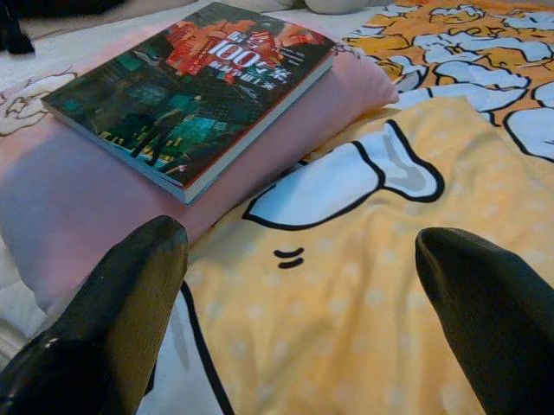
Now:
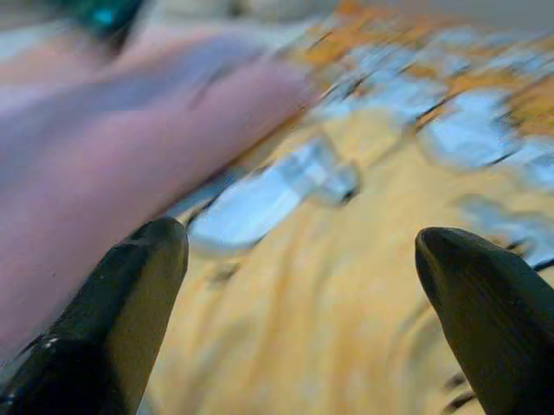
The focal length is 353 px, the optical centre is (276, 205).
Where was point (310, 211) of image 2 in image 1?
[388, 208]
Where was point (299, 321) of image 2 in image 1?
[383, 324]
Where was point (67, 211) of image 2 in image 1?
[147, 197]
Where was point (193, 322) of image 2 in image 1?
[267, 316]
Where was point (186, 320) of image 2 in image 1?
[259, 313]
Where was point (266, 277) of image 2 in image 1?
[343, 274]
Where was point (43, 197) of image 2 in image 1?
[127, 182]
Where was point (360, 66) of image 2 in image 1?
[426, 57]
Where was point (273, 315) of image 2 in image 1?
[354, 315]
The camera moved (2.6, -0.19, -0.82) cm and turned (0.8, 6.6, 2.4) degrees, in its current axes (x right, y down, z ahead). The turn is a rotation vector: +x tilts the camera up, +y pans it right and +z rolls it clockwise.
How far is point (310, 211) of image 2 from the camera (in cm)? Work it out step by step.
Same point in image 1: (388, 208)
Lens distortion: small
With the camera's turn undone = (388, 208) rotated by (-0.8, -6.6, -2.4) degrees = (345, 209)
Shift in x = 345 - 310 = 35 px
Pixels from centre = 345 - 276 = 69 px
Depth = (focal length · move right - pixels from centre · move ahead) / shift = (353 · 2.6 - 69 · (-0.82)) / 35 = (917.8 - (-56.58)) / 35 = 974.38 / 35 = 27.8 cm
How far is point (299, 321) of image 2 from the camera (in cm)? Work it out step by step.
Same point in image 1: (383, 324)
Lens distortion: small
With the camera's turn undone = (383, 324) rotated by (-0.8, -6.6, -2.4) degrees = (345, 322)
Shift in x = 345 - 299 = 46 px
Pixels from centre = 345 - 276 = 69 px
Depth = (focal length · move right - pixels from centre · move ahead) / shift = (353 · 2.6 - 69 · (-0.82)) / 46 = (917.8 - (-56.58)) / 46 = 974.38 / 46 = 21.2 cm
